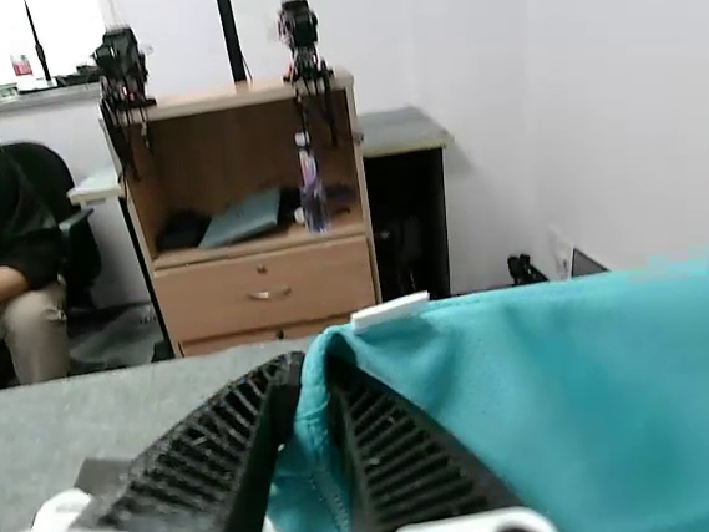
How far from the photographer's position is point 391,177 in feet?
5.44

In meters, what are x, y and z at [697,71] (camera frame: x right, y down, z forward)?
(0.606, -0.344, 1.030)

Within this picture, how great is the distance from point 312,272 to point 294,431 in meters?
1.22

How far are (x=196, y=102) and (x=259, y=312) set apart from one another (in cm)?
50.4

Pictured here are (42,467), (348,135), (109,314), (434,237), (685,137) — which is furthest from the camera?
(109,314)

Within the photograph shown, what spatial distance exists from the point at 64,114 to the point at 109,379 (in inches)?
57.73

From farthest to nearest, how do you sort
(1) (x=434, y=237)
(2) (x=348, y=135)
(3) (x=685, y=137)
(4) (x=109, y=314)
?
(4) (x=109, y=314) > (1) (x=434, y=237) > (2) (x=348, y=135) > (3) (x=685, y=137)

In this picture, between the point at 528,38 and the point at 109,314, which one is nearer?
the point at 528,38

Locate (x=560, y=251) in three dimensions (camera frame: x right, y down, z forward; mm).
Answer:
(629, -46, 1769)

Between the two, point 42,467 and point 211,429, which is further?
point 42,467

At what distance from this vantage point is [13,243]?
1.47m

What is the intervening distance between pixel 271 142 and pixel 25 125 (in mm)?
1009

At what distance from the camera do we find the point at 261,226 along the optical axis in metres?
1.38

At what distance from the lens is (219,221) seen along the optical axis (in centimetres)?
144.1

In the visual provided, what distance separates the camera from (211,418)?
4.00 inches

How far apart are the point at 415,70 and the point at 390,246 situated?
1.793ft

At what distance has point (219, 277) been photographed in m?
1.33

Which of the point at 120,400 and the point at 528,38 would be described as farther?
the point at 528,38

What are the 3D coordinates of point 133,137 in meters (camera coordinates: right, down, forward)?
(-0.528, -0.307, 1.343)

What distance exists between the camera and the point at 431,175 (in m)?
1.66

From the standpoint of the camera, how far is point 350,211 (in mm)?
1430

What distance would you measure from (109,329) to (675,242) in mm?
1810

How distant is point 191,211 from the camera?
4.850 feet
